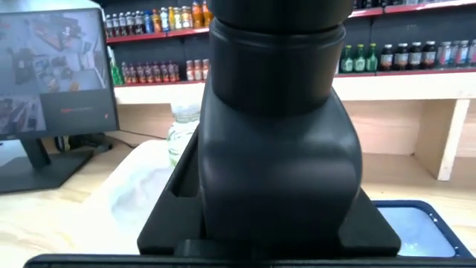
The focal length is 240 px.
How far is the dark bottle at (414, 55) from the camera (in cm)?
178.3
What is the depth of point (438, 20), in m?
1.76
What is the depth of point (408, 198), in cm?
42.9
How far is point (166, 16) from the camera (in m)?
1.96
